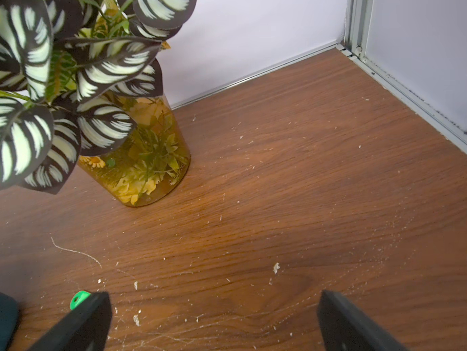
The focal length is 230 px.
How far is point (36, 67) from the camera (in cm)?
13.5
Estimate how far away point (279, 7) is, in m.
0.423
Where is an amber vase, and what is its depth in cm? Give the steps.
Pixel: (144, 168)
Edge pixels: (117, 199), (163, 96)
Size in the image = sqrt((163 - 117)**2 + (199 - 96)**2) = 113 px
Physical size ~ 15.9 cm
Distance = focal length * physical size / size in the image = 230 * 15.9 / 113 = 32.4 cm
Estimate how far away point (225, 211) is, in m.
0.302
